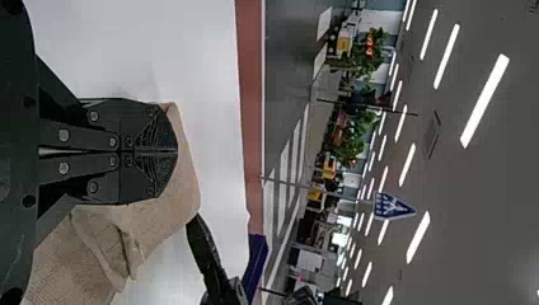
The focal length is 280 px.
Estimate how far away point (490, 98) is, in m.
3.396
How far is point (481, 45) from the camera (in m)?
3.935
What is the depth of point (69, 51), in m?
0.244
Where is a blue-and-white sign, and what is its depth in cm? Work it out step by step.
Location: (392, 210)
Edges: (374, 205), (409, 205)
Apparent span = 409 − 374 = 35 px
Actual span ≈ 44.4 cm
Distance = focal length × actual span ÷ apparent span = 280 × 44.4 ÷ 35 = 355.2 cm
